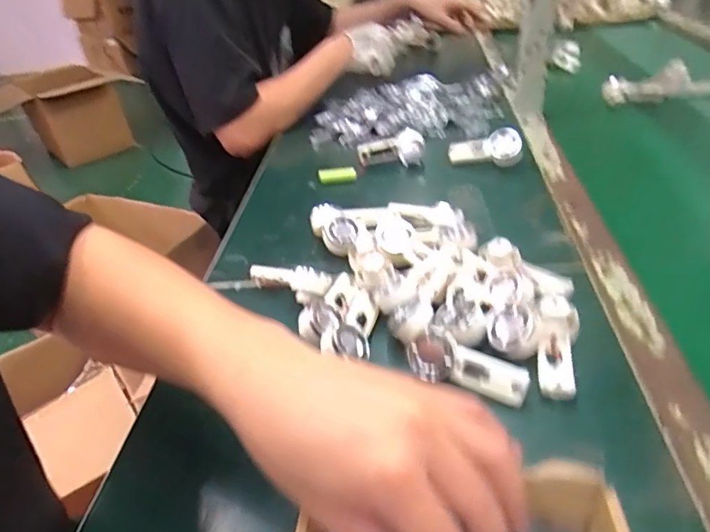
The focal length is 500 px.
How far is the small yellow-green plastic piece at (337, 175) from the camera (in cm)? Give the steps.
Opposite edges: (317, 177), (357, 173)
Actual size ≈ 5.5 cm
Size in pixels = √((357 - 317)² + (177 - 173)²) = 40 px
Depth = focal length × actual size / size in pixels = 500 × 5.5 / 40 = 68.8 cm
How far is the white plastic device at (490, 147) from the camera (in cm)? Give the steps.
Opposite edges: (450, 162), (522, 139)
Actual size ≈ 10.2 cm
Size in pixels = √((522 - 450)² + (162 - 139)²) = 76 px
Depth = focal length × actual size / size in pixels = 500 × 10.2 / 76 = 67.1 cm
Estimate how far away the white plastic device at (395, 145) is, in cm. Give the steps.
Opposite edges: (356, 148), (424, 148)
Actual size ≈ 9.8 cm
Size in pixels = 424 - 356 = 68 px
Depth = focal length × actual size / size in pixels = 500 × 9.8 / 68 = 72.1 cm
